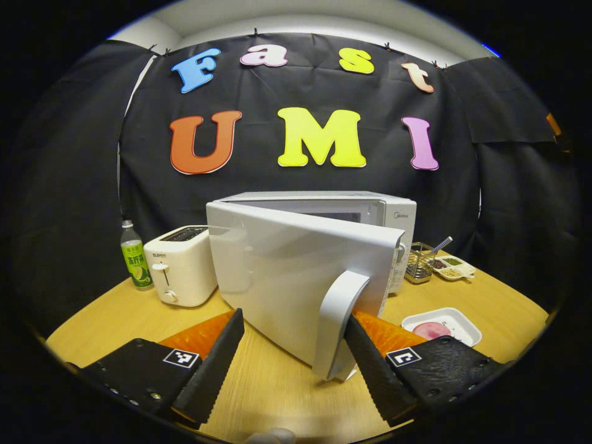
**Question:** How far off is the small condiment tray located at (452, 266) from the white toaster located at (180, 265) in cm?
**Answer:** ~74.6 centimetres.

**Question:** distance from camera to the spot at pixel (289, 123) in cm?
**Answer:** ~70.0 centimetres.

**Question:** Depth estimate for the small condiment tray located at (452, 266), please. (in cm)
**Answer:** ~47.3 centimetres.

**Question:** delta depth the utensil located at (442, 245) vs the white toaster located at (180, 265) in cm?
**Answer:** ~7.9 centimetres.

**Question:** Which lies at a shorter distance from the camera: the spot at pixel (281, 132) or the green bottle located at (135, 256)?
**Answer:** The green bottle located at (135, 256).

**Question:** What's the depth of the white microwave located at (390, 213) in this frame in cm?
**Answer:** ~35.0 centimetres.

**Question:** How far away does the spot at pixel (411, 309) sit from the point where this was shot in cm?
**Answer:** ~34.2 centimetres.

